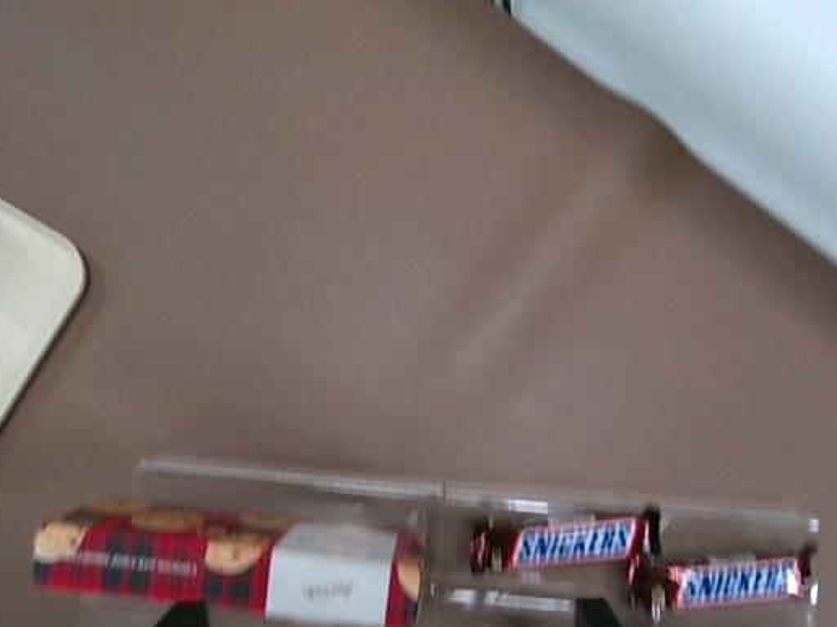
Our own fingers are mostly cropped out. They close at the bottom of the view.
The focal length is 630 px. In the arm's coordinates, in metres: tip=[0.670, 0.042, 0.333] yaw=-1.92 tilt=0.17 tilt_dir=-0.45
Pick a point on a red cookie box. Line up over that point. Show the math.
Red cookie box: at (229, 570)
Going straight down, the gripper lands at: (421, 478)
Offset right in the picture ≈ -0.115 m
Offset up in the picture ≈ -0.044 m
Picture right, in the arm's axes = (cos(yaw), sin(yaw)) = (cos(-1.92), sin(-1.92)) = (-0.342, -0.940)
Picture up, in the arm's axes = (-sin(yaw), cos(yaw)) = (0.940, -0.342)
Move = offset right · picture right + offset up · picture up = -0.115 · (-0.342, -0.940) + (-0.044) · (0.940, -0.342) = (-0.002, 0.123) m
Target = tip + move = (0.670, 0.042) + (-0.002, 0.123) = (0.668, 0.165) m
Distance to move = √((-0.002)² + 0.123²) = 0.123 m
Lined up to begin with (within 0.02 m)? 0.123 ≥ 0.02, so no
